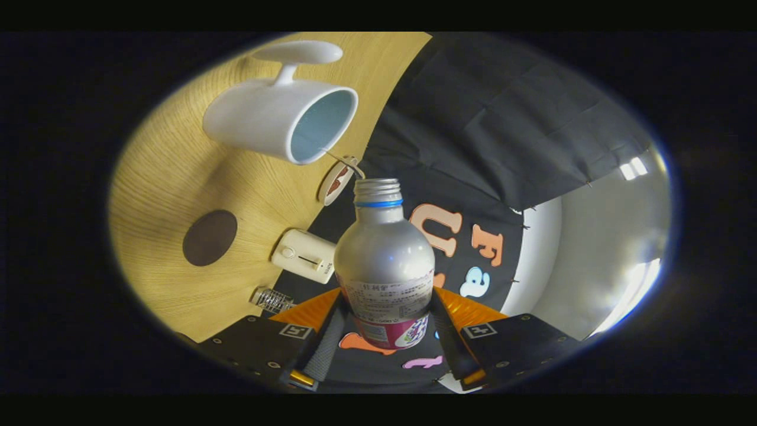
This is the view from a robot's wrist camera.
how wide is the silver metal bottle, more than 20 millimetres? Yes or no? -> Yes.
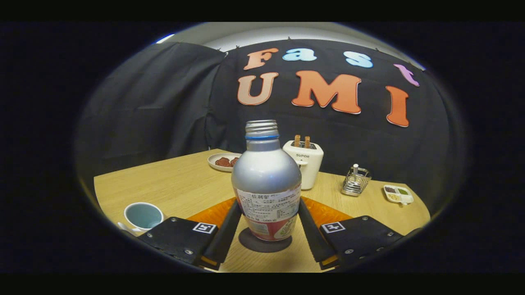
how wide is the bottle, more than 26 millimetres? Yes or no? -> Yes.
